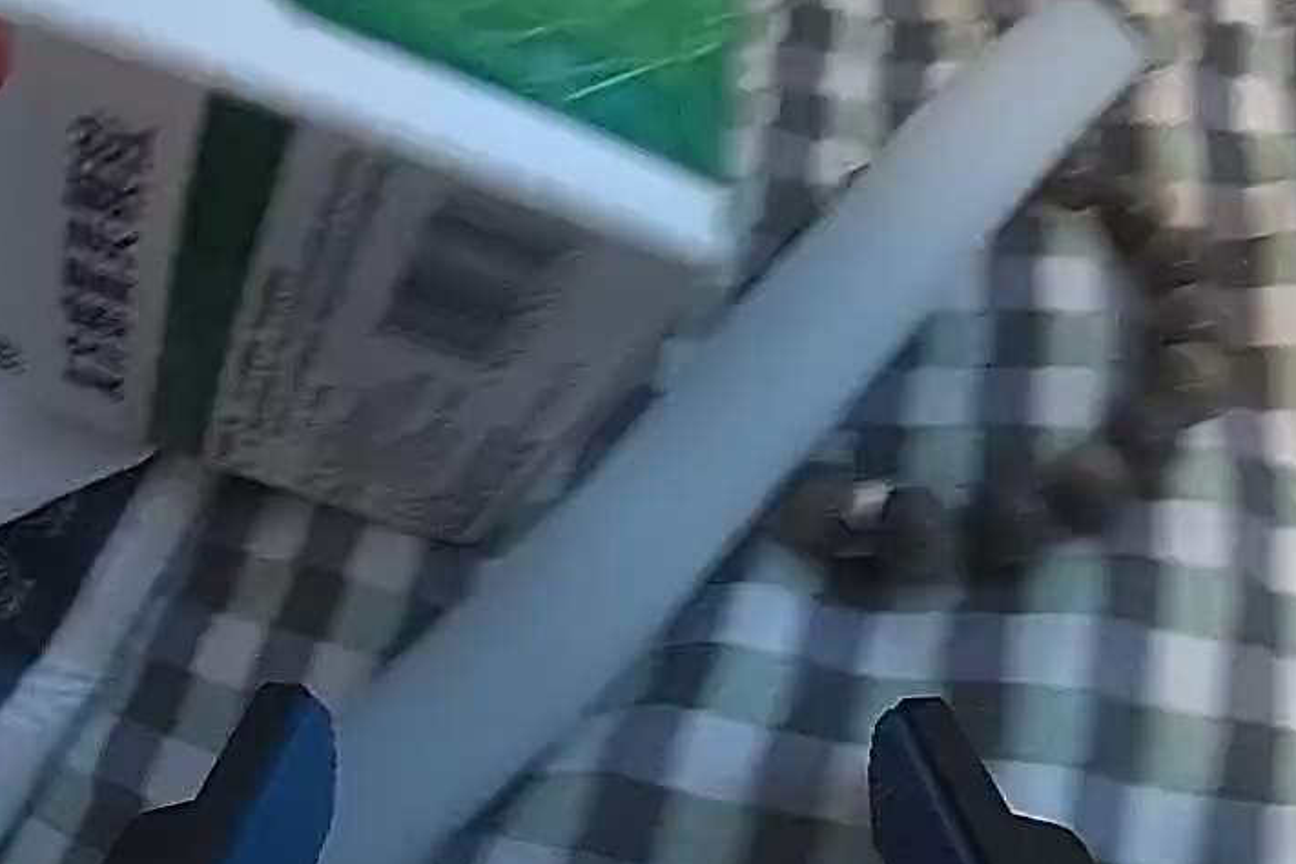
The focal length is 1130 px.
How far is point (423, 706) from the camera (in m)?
0.133
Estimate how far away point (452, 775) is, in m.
0.131
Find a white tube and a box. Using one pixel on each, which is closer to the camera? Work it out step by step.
White tube: at (609, 565), depth ~ 13.8 cm
Box: at (336, 64), depth ~ 9.3 cm
Comparison: 9.3 < 13.8
Closer: box
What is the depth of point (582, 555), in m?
0.139
